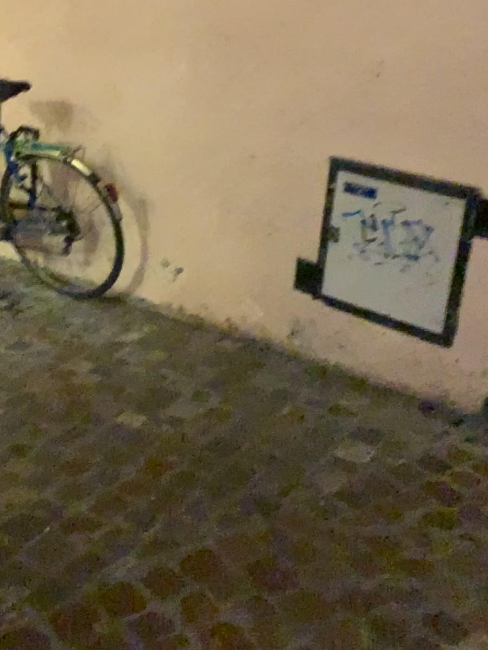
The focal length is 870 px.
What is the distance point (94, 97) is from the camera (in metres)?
3.58

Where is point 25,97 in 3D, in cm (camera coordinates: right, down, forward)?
(-98, -102, 380)

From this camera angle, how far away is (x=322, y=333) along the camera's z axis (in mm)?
3187

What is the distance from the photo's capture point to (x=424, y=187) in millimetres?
2790

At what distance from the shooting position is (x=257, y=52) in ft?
9.92

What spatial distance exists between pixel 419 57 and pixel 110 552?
1721 millimetres

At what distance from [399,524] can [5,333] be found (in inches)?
68.3

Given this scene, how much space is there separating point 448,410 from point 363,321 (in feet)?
1.39

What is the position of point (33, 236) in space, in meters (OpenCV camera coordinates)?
(-0.99, -0.42, 4.03)

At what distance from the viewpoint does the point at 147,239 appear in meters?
3.63

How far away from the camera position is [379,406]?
2.91 metres

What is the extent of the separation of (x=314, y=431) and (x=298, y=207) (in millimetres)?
845

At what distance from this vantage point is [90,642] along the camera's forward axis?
1818 millimetres

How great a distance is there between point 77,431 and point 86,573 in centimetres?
69

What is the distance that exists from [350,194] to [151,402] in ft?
3.18

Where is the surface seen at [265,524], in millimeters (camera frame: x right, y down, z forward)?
(52, 496, 2234)

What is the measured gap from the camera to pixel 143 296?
3.69 metres

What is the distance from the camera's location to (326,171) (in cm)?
299
